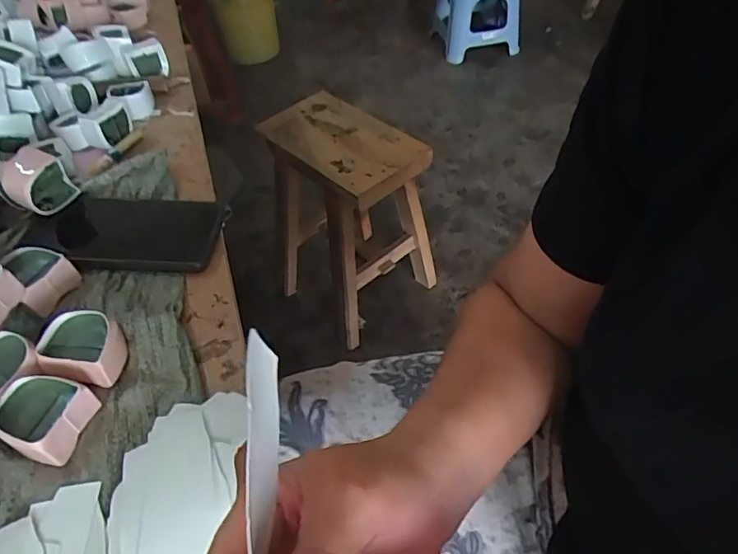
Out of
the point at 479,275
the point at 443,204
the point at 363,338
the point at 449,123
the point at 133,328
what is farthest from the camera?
the point at 449,123

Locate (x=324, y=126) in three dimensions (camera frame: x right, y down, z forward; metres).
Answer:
(-0.086, -0.297, 1.021)

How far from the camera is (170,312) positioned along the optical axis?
0.383 metres

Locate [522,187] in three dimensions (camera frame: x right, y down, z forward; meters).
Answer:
(0.466, -0.270, 1.560)

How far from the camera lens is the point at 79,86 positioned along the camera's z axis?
23.40 inches

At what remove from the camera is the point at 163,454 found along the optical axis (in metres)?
0.304

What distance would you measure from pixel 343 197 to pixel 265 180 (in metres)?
0.719

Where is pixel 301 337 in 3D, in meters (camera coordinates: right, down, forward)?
(-0.157, 0.141, 1.202)

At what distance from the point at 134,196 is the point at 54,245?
0.286ft

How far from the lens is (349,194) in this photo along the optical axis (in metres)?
0.918

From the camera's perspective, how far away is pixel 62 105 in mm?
571

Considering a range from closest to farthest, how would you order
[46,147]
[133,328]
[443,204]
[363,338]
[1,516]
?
[1,516]
[133,328]
[46,147]
[363,338]
[443,204]

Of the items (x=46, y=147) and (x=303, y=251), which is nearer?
(x=46, y=147)

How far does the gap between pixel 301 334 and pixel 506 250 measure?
23.04 inches

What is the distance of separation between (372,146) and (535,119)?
3.271 feet

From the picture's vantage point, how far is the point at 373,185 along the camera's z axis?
0.891 metres

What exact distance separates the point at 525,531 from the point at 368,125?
786 millimetres

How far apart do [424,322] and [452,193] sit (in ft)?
1.561

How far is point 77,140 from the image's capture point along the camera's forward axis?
54.8cm

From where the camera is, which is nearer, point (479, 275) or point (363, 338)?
point (363, 338)

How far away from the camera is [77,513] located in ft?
0.968

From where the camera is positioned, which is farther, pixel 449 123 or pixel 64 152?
pixel 449 123

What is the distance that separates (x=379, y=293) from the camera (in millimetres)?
1224
